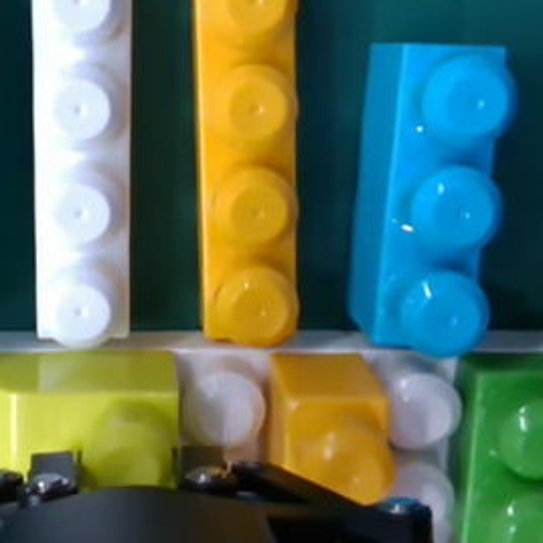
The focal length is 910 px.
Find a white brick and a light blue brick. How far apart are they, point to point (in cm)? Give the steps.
White brick: pixel (82, 146), depth ≈ 28.4 cm
Light blue brick: pixel (430, 201), depth ≈ 26.6 cm
Difference across the image ≈ 10.4 cm
Depth difference = 28.4 − 26.6 = 1.8 cm
Distance = √(difference across the image² + depth difference²) = √(10.4² + 1.8²) = 10.6 cm
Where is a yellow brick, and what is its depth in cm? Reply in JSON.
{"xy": [80, 414], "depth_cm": 25.0}
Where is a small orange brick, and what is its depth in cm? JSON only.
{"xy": [329, 424], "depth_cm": 27.0}
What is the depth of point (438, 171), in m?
0.268
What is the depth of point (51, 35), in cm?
27.7
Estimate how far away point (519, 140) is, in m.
0.320
